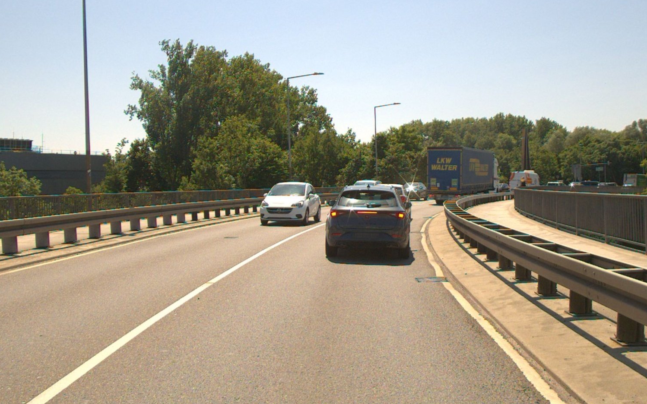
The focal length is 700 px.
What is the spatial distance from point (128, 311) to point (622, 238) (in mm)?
9862

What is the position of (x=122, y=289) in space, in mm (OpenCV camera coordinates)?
(-2826, 1168, 9846)

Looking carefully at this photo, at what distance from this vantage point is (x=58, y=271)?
1194 centimetres

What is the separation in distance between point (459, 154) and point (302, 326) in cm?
4275

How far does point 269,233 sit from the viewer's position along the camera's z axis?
2084cm

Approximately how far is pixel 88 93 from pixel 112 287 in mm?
15262

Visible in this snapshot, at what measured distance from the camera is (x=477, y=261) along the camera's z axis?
12369 millimetres

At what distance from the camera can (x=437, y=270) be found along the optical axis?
11954 millimetres

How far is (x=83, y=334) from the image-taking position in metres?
6.97

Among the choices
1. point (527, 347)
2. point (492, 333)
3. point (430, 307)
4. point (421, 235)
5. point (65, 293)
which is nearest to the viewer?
point (527, 347)

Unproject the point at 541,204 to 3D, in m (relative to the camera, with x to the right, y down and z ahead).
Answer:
(6.98, 0.07, 22.30)

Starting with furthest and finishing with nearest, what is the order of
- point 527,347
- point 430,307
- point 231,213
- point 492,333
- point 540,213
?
point 231,213, point 540,213, point 430,307, point 492,333, point 527,347

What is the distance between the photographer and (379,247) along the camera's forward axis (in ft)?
43.5

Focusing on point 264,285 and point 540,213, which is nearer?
point 264,285

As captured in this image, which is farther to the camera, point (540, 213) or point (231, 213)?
point (231, 213)

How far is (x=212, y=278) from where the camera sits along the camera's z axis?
11.0 meters

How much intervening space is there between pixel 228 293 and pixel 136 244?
8177mm

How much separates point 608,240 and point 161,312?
33.7 ft

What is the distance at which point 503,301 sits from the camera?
8.46m

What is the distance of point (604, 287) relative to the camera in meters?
6.00

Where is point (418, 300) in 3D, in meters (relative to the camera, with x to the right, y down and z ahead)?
(1.24, 1.22, 9.14)

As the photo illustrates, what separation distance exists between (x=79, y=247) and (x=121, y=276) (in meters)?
4.78

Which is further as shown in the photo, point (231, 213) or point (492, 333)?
point (231, 213)
